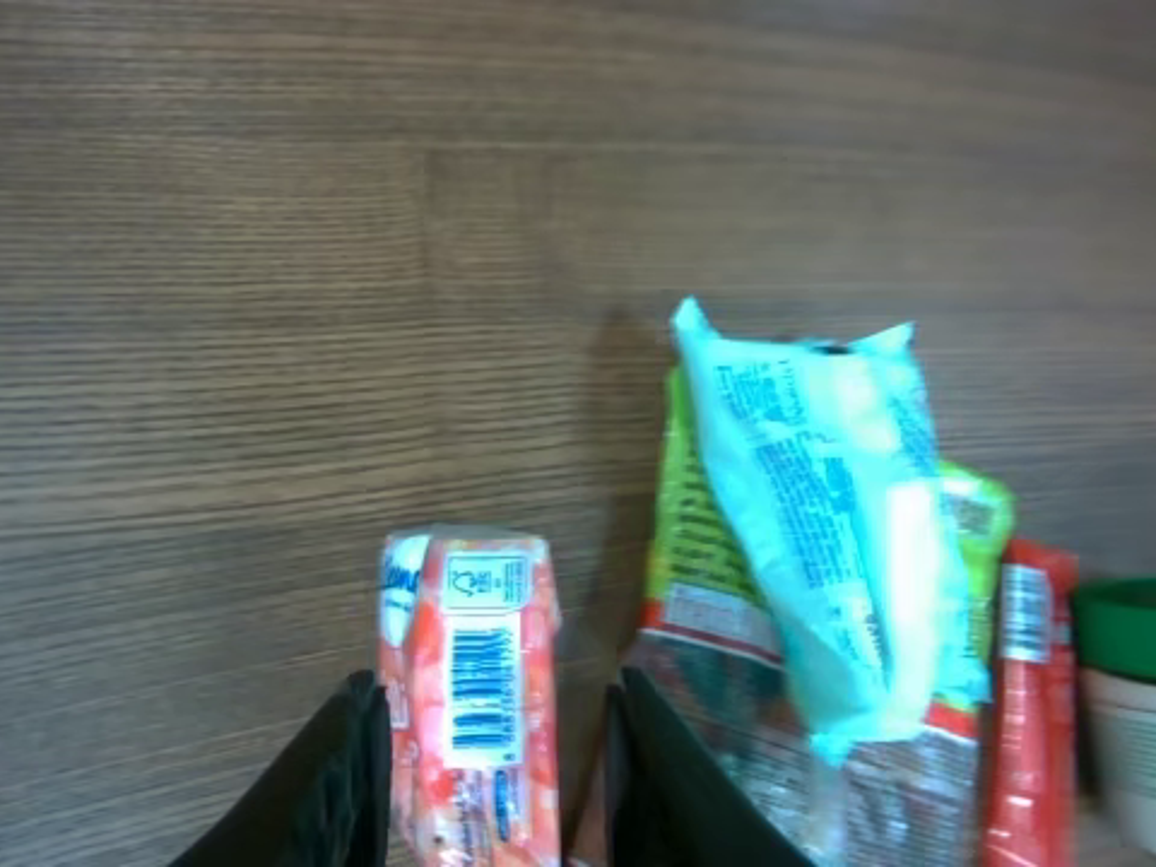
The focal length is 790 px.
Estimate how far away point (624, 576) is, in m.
0.23
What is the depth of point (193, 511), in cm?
19.4
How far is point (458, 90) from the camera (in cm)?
22.9
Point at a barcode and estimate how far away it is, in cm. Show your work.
Position in the image: (1022, 593)
Edges: (1025, 567), (1025, 661)
Apparent size = 661 − 567 = 94 px
True size ≈ 3.3 cm
Depth = focal length × true size ÷ apparent size = 790 × 3.3 ÷ 94 = 27.7 cm
